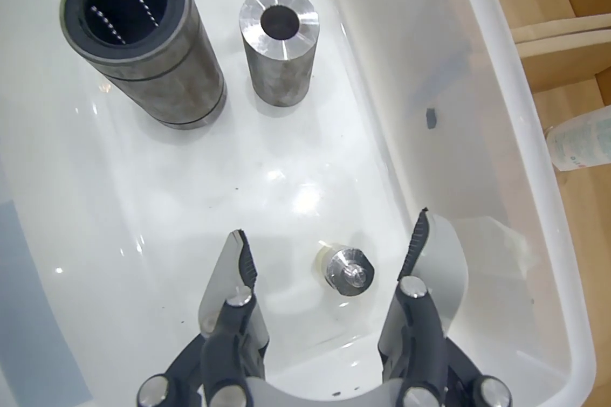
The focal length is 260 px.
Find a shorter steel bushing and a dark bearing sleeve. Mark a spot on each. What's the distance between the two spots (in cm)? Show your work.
Shorter steel bushing: pixel (277, 55), depth ≈ 12.1 cm
Dark bearing sleeve: pixel (144, 47), depth ≈ 9.3 cm
Gap in the image plane ≈ 4.7 cm
Depth gap = 12.1 − 9.3 = 2.8 cm
Straight-line distance = √(gap in the image plane² + depth gap²) = √(4.7² + 2.8²) = 5.5 cm
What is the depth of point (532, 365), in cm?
11.2
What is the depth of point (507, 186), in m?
0.101
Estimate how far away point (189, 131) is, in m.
0.163
